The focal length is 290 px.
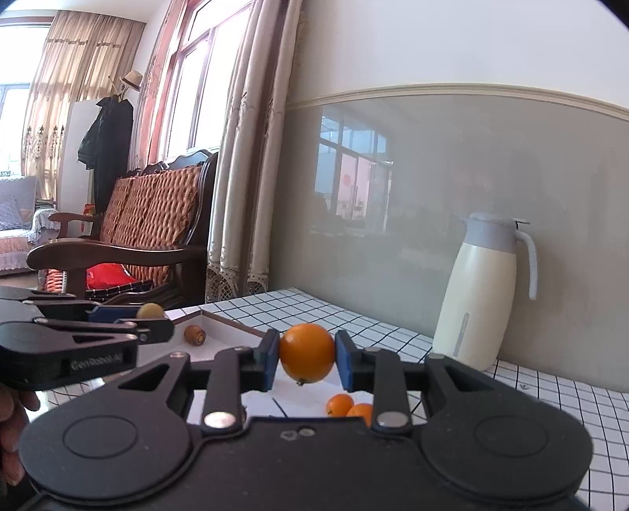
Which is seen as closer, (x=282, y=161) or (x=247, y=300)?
(x=247, y=300)

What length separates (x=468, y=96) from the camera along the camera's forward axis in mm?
485

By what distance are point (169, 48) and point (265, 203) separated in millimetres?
1895

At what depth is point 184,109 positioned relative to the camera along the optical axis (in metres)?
1.55

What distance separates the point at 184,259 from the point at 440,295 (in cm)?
72.6

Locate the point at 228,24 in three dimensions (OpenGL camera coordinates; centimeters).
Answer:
(-46.9, 143.2, -123.9)

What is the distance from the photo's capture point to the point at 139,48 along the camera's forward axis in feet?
7.70

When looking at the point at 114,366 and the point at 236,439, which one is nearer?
the point at 236,439

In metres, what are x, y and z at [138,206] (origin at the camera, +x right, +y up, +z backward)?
(-0.872, 0.318, -1.312)

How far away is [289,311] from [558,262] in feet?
1.91

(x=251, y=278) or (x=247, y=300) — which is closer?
(x=247, y=300)

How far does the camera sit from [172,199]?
1.02 m

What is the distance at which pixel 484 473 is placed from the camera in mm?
36

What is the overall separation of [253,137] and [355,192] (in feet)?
1.09

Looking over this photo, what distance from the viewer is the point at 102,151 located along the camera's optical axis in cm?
172.4

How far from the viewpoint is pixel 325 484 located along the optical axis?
40 millimetres

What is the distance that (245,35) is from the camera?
72.4cm

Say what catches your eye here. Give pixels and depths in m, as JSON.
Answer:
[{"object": "orange", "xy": [308, 350], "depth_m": 0.123}]
